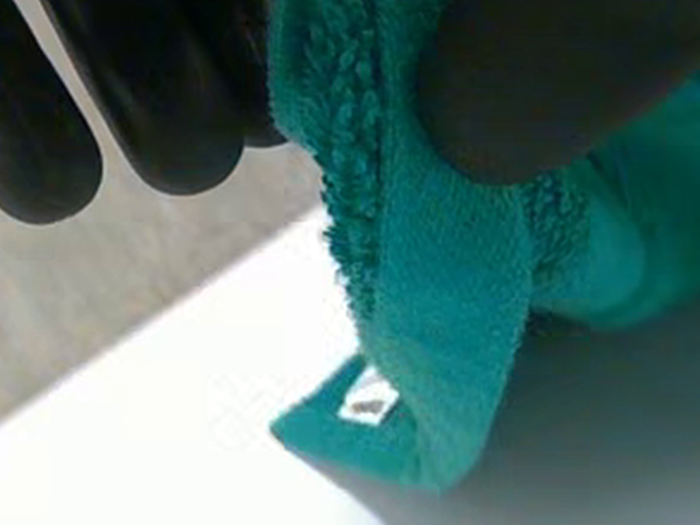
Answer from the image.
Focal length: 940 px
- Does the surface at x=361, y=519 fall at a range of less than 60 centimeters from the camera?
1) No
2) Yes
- 2) Yes
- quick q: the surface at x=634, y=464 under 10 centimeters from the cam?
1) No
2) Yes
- 1) No
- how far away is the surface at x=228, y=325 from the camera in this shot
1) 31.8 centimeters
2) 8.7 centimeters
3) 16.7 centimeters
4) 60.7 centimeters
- 4) 60.7 centimeters
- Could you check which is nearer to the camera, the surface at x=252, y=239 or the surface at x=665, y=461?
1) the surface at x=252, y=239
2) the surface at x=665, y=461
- 2) the surface at x=665, y=461
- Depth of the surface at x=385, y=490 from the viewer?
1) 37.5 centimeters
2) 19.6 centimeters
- 1) 37.5 centimeters
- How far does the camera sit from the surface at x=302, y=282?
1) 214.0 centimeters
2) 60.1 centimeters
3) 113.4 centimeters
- 2) 60.1 centimeters
